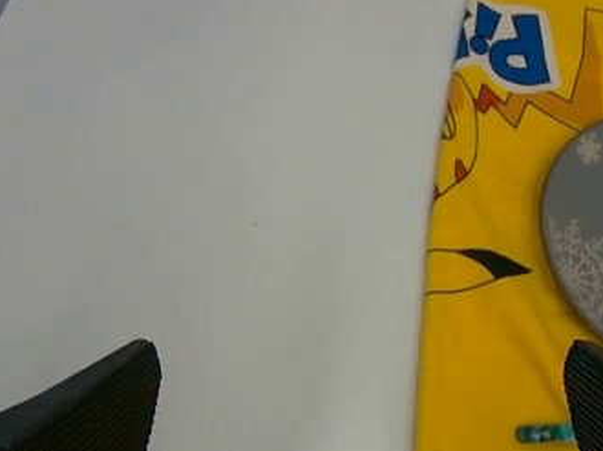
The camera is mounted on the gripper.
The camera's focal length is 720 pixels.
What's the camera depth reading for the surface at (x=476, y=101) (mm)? It's roughly 570 mm from the lens.
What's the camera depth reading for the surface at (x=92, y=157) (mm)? It's roughly 535 mm from the lens.
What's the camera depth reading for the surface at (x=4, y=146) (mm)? It's roughly 535 mm from the lens.
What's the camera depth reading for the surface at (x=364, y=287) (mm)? It's roughly 505 mm from the lens.
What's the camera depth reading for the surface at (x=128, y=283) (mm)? It's roughly 498 mm from the lens.
